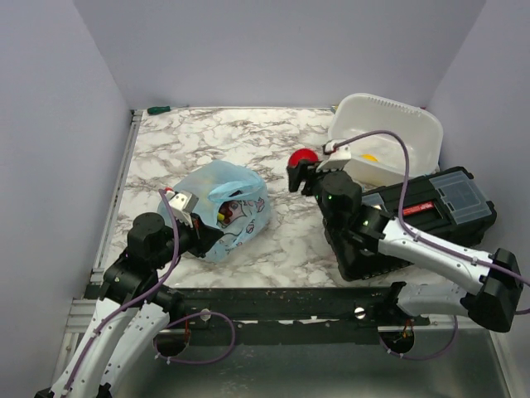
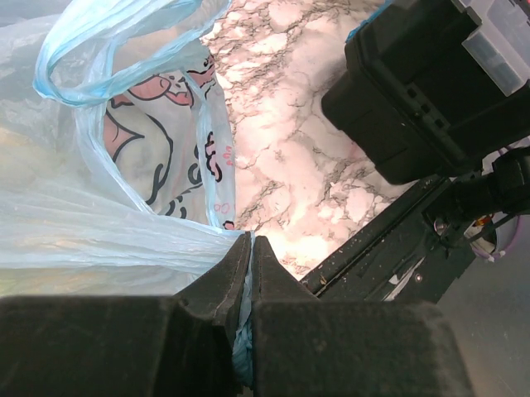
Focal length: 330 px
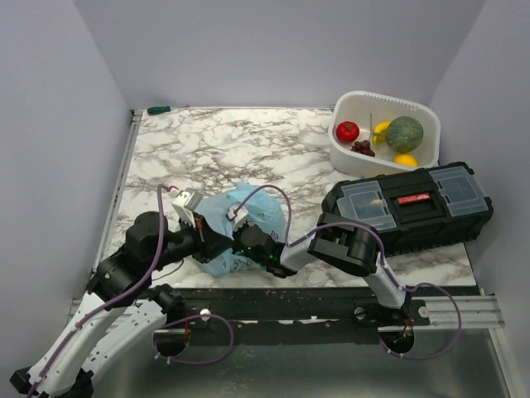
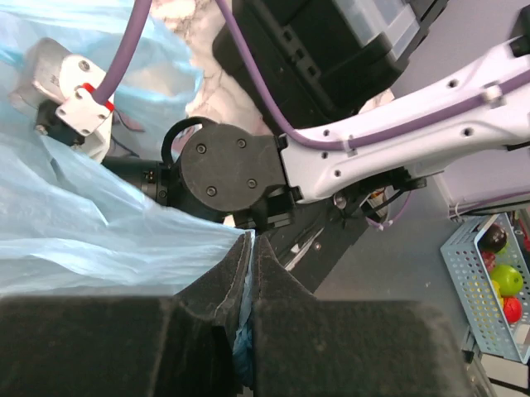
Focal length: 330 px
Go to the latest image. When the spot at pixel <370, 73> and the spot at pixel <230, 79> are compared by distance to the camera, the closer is the spot at pixel <370, 73>.
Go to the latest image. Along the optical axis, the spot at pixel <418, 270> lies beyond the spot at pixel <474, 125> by 46.3 cm.
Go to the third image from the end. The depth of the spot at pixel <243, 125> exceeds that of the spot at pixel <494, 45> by 10.6 cm.
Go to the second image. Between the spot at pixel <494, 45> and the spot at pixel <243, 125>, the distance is 26.9 cm.
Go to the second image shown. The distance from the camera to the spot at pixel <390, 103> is 37.8 cm.
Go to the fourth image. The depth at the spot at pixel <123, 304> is 3.3 cm.
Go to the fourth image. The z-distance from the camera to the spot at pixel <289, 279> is 9.3 cm.
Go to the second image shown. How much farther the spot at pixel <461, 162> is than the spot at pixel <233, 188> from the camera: 10.5 cm.
